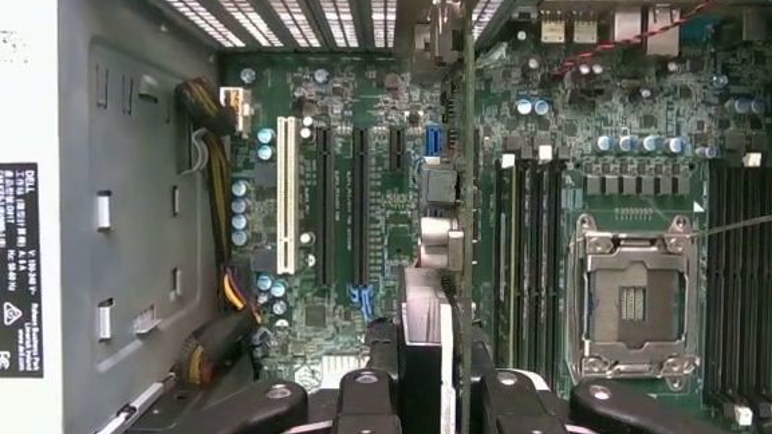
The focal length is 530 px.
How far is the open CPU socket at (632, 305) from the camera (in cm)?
30.5
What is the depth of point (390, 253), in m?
0.301
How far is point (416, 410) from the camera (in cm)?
11.9
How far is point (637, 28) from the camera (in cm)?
27.3
